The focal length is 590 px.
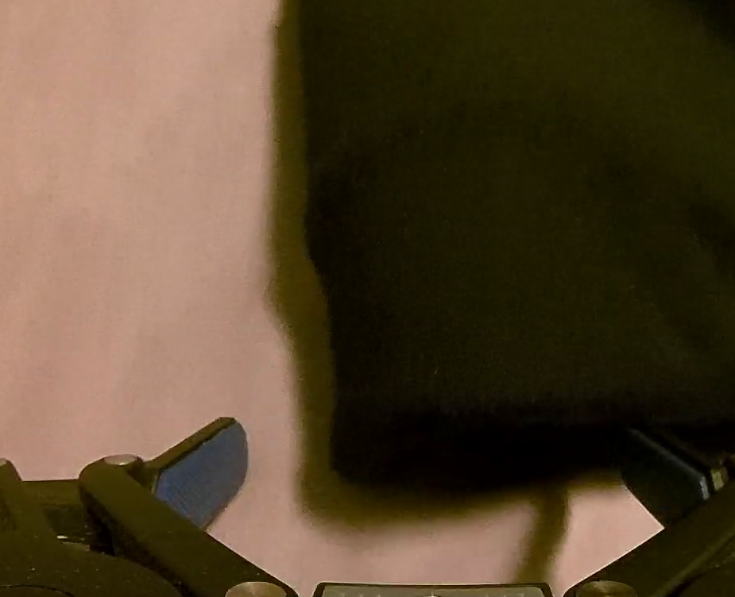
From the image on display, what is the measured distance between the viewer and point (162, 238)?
18.8cm

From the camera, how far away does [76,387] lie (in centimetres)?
15.7

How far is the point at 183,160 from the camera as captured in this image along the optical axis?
20.4cm

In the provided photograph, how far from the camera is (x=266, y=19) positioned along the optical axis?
0.253 m

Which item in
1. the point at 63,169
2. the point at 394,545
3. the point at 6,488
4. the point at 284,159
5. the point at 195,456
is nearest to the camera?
the point at 6,488

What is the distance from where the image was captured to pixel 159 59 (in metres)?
0.224

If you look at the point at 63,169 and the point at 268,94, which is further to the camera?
the point at 268,94

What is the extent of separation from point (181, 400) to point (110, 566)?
0.101m

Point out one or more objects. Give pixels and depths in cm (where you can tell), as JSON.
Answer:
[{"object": "pink bedsheet", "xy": [32, 138], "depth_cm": 18.9}, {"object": "black garment", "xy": [556, 170]}]

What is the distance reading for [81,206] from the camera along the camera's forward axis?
7.25 inches

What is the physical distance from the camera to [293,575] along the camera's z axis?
145 millimetres

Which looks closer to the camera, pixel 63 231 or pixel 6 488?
pixel 6 488

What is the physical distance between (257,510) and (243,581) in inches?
3.52

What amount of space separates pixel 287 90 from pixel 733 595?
231 millimetres

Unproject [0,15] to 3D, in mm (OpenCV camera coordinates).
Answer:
(-168, -124, 208)

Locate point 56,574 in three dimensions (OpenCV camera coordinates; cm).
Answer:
(-4.0, 3.5, 6.2)

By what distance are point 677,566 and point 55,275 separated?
0.180m

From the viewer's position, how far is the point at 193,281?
0.605 ft
